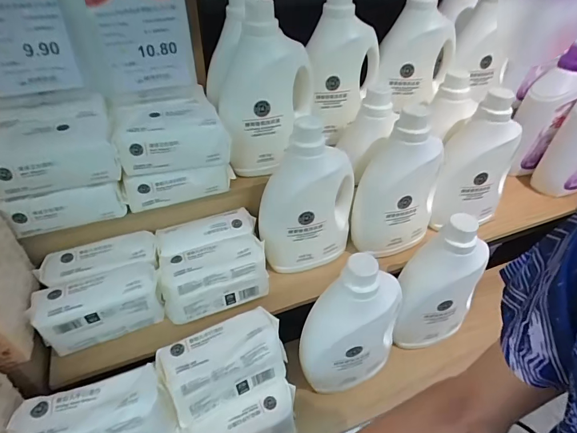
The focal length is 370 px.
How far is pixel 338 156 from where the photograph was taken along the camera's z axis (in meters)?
0.68

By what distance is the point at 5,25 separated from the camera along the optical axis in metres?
0.63

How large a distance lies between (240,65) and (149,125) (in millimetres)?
216

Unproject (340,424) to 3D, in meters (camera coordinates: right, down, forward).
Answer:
(0.097, 0.387, 0.696)

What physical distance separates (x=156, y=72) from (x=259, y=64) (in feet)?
0.65

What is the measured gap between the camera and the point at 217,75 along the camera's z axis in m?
0.78

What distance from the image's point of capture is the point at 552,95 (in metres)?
1.00

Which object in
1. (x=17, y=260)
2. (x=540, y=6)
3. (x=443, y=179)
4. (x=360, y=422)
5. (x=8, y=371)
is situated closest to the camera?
(x=8, y=371)

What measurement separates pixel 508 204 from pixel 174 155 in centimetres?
88.9

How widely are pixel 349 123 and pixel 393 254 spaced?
0.32 meters

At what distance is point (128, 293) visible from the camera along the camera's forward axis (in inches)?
24.40

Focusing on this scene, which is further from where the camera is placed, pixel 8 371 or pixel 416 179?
pixel 416 179

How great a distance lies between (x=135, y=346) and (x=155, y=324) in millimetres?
48

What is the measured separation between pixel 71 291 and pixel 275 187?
1.236 feet

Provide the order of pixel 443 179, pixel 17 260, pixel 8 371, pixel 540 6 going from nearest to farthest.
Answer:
pixel 8 371, pixel 17 260, pixel 443 179, pixel 540 6

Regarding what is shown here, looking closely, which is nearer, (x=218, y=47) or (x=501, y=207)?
(x=218, y=47)

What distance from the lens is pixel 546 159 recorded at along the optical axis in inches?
39.64

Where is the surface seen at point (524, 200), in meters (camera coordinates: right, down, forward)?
(0.646, -0.043, 1.025)

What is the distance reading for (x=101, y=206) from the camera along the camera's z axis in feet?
2.17

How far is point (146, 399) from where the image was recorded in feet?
1.69

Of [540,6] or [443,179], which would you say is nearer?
[443,179]

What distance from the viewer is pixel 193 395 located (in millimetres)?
553

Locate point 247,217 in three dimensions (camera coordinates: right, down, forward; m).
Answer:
(-0.083, 0.002, 0.753)
